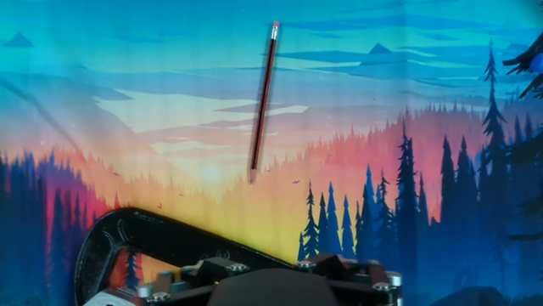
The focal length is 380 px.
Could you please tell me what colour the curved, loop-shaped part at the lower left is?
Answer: The curved, loop-shaped part is black.
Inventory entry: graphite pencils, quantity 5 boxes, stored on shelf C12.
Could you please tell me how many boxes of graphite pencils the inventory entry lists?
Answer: The inventory entry lists 5 boxes of graphite pencils.
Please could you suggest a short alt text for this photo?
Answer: Pencil on a forest-print surface, seen above a gripper
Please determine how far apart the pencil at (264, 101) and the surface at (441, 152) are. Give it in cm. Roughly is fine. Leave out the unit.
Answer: 21
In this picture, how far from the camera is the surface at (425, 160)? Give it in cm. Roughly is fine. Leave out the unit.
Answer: 45
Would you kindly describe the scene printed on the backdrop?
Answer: A forest and hills under a colourful sky
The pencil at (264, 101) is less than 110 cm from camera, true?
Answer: yes
